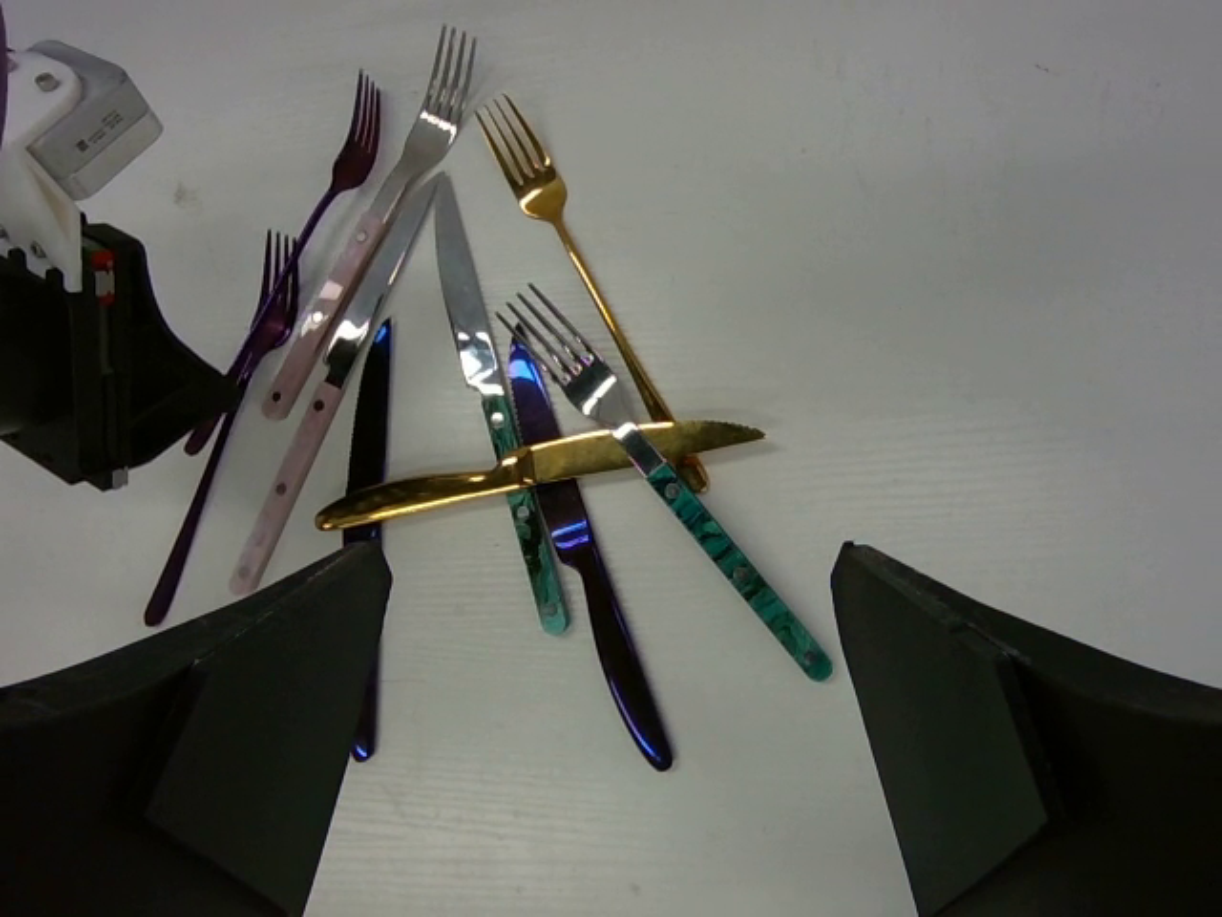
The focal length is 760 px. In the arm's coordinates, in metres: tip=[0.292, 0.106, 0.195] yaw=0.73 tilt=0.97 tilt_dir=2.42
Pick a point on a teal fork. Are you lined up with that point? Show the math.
Teal fork: at (659, 469)
Going straight down, the gripper lands at: (689, 547)
Offset right in the picture ≈ -0.012 m
Offset up in the picture ≈ 0.035 m
Picture right, in the arm's axes = (cos(yaw), sin(yaw)) = (cos(0.73), sin(0.73)) = (0.745, 0.667)
Picture up, in the arm's axes = (-sin(yaw), cos(yaw)) = (-0.667, 0.745)
Move = offset right × picture right + offset up × picture up = -0.012 × (0.745, 0.667) + 0.035 × (-0.667, 0.745) = (-0.032, 0.018) m
Goal = tip + move = (0.292, 0.106) + (-0.032, 0.018) = (0.260, 0.124) m
Length of the move = √((-0.032)² + 0.018²) = 0.037 m
Lined up (within 0.02 m)? 0.037 ≥ 0.02, so no
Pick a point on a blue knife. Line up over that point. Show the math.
Blue knife: at (592, 612)
Going straight down, the gripper lands at: (689, 547)
Offset right in the picture ≈ -0.044 m
Offset up in the picture ≈ -0.029 m
Picture right, in the arm's axes = (cos(yaw), sin(yaw)) = (cos(0.73), sin(0.73)) = (0.745, 0.667)
Picture up, in the arm's axes = (-sin(yaw), cos(yaw)) = (-0.667, 0.745)
Move = offset right × picture right + offset up × picture up = -0.044 × (0.745, 0.667) + (-0.029) × (-0.667, 0.745) = (-0.013, -0.051) m
Goal = tip + move = (0.292, 0.106) + (-0.013, -0.051) = (0.279, 0.055) m
Length of the move = √((-0.013)² + (-0.051)²) = 0.053 m
Already lined up (within 0.02 m)? 0.053 ≥ 0.02, so no
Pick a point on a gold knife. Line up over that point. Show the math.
Gold knife: at (535, 469)
Going straight down, the gripper lands at: (689, 547)
Offset right in the picture ≈ -0.069 m
Offset up in the picture ≈ 0.037 m
Picture right, in the arm's axes = (cos(yaw), sin(yaw)) = (cos(0.73), sin(0.73)) = (0.745, 0.667)
Picture up, in the arm's axes = (-sin(yaw), cos(yaw)) = (-0.667, 0.745)
Move = offset right × picture right + offset up × picture up = -0.069 × (0.745, 0.667) + 0.037 × (-0.667, 0.745) = (-0.076, -0.018) m
Goal = tip + move = (0.292, 0.106) + (-0.076, -0.018) = (0.216, 0.088) m
Length of the move = √((-0.076)² + (-0.018)²) = 0.078 m
Already lined up (within 0.02 m)? 0.078 ≥ 0.02, so no
